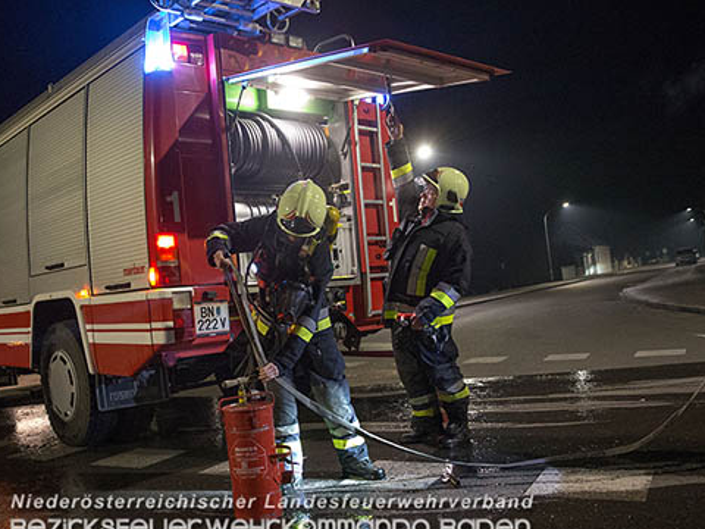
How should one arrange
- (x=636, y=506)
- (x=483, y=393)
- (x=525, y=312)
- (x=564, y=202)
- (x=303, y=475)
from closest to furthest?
(x=636, y=506) < (x=303, y=475) < (x=483, y=393) < (x=525, y=312) < (x=564, y=202)

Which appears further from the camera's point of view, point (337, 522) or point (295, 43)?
point (295, 43)

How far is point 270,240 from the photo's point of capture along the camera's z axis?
14.8 ft

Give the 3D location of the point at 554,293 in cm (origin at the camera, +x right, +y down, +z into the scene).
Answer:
(883, 126, 3133)

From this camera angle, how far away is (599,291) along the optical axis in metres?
27.8

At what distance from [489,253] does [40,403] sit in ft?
156

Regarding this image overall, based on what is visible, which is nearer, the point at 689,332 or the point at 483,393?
the point at 483,393

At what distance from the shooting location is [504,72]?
6.13m

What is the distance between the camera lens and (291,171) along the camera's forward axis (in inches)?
272

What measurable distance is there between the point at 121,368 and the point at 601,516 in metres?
3.64

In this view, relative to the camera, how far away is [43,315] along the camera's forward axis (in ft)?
21.7

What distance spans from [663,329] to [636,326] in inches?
33.9

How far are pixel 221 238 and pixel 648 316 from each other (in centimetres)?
1248

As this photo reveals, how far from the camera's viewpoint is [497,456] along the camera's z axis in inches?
192

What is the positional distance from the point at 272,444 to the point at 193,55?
10.8 ft

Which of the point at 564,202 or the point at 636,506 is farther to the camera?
the point at 564,202

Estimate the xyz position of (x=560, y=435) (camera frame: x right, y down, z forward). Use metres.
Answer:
(1.55, 1.28, 5.33)

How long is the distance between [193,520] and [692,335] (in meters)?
9.44

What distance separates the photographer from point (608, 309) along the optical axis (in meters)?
18.0

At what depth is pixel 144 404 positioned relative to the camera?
636 cm

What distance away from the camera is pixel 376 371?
10.6 metres

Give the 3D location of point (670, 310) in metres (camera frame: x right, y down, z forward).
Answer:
(7.00, 1.02, 15.89)

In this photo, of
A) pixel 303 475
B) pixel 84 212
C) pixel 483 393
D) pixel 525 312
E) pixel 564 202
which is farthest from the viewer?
pixel 564 202
